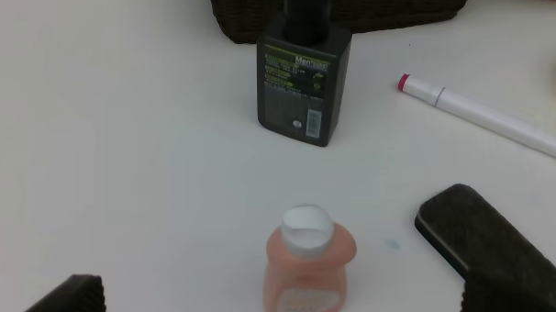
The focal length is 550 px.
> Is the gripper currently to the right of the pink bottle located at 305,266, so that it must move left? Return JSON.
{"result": false}
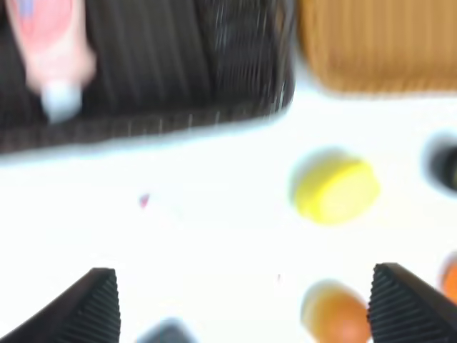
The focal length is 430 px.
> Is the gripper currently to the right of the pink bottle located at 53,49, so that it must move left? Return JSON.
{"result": true}
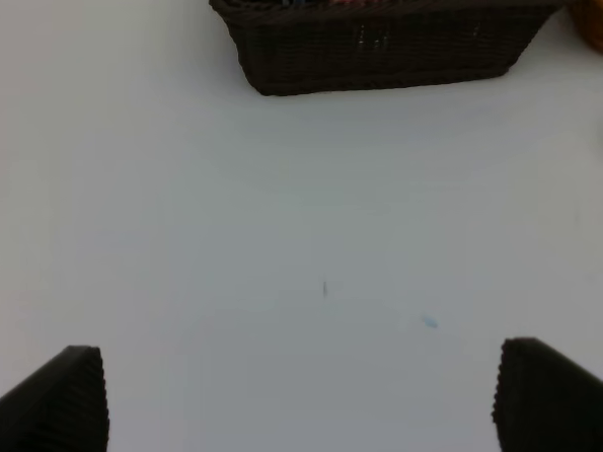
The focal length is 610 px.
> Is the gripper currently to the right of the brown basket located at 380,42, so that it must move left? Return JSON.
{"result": false}
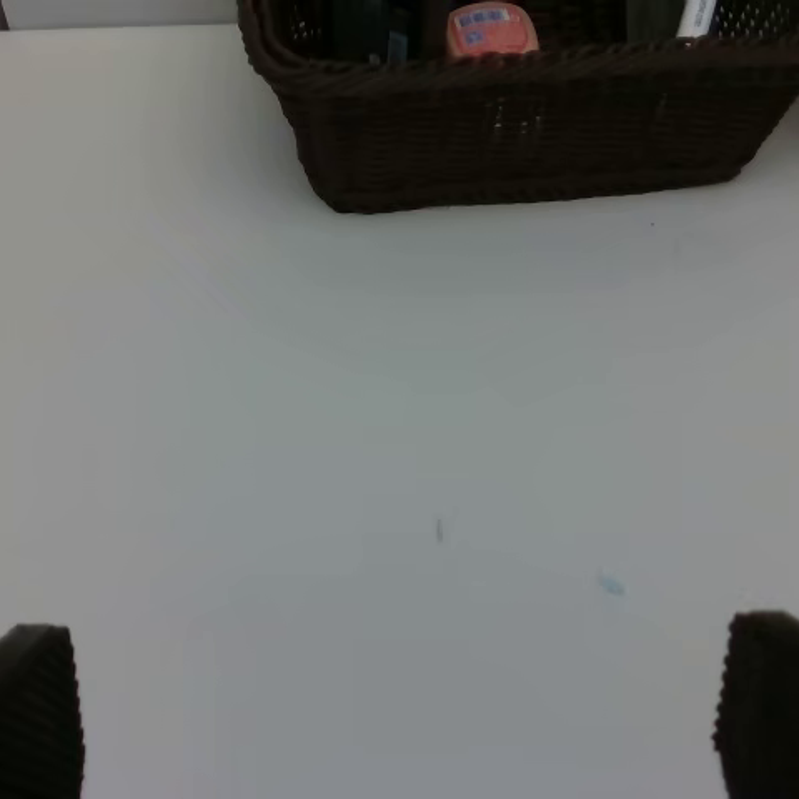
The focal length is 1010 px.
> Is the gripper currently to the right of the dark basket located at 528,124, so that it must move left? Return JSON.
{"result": false}
